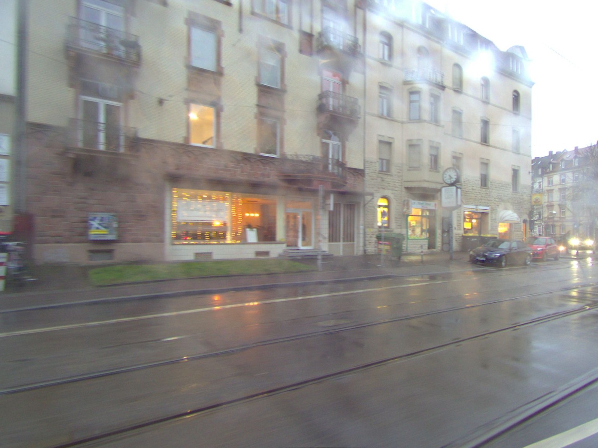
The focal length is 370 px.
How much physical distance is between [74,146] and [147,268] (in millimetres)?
5380

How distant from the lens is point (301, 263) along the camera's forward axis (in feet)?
48.2

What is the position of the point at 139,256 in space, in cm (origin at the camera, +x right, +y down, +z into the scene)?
(-666, 132, 1595)

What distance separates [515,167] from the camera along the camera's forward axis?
32518 mm

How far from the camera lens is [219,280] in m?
11.2

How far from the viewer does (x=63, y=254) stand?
575 inches

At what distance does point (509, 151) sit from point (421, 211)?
1305 centimetres

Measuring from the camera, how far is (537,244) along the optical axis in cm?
2260

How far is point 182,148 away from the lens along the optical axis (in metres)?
16.9

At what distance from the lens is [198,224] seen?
68.3ft

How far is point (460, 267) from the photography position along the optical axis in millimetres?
17442

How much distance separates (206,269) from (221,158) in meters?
7.21

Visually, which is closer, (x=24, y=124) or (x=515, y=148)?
(x=24, y=124)

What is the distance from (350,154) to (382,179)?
9.54 ft

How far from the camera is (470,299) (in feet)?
26.7

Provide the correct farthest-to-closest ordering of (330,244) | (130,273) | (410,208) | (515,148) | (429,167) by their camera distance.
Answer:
(515,148)
(410,208)
(429,167)
(330,244)
(130,273)

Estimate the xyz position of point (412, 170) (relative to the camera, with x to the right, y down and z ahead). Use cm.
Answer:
(761, -342, 2410)

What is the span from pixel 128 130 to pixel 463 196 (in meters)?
23.6

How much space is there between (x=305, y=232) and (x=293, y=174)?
4147mm

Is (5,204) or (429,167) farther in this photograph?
(429,167)

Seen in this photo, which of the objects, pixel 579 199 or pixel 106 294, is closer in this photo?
pixel 106 294

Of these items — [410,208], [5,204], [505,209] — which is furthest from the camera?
[505,209]

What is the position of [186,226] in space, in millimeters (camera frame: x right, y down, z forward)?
(-5036, 114, 16991)
